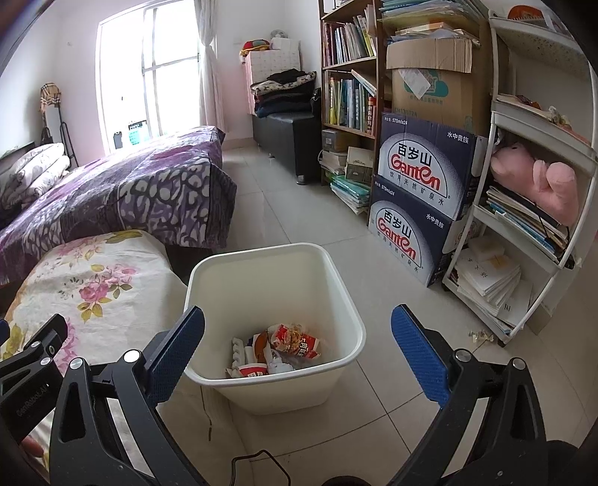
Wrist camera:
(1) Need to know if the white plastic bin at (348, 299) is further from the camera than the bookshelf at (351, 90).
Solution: No.
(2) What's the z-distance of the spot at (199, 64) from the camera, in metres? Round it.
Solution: 1.74 metres.
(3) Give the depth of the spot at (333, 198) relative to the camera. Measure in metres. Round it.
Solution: 1.17 metres.
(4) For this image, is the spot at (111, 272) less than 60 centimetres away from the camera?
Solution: Yes.
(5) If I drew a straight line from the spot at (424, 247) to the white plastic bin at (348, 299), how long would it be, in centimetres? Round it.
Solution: 46 centimetres.
